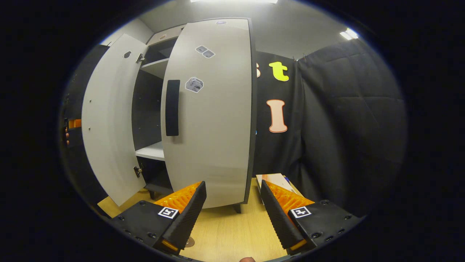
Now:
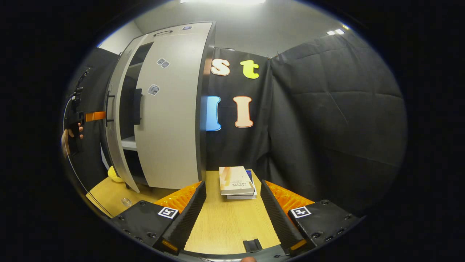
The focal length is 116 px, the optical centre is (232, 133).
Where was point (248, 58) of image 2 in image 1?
[275, 59]
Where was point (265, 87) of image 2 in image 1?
[295, 90]
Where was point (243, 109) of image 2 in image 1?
[277, 113]
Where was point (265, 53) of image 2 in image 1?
[290, 55]
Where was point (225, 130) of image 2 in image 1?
[259, 135]
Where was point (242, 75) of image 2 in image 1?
[273, 77]
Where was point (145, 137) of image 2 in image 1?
[182, 145]
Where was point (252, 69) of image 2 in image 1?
[282, 71]
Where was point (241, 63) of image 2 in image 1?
[270, 65]
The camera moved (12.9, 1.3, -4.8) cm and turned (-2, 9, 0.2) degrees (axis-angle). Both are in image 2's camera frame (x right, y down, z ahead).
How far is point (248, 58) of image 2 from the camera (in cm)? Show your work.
In image 1: (275, 59)
Lens distortion: too large to triangulate
Estimated depth ≈ 96.3 cm
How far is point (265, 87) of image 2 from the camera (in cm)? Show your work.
In image 1: (295, 90)
Lens distortion: too large to triangulate
Estimated depth ≈ 101.4 cm
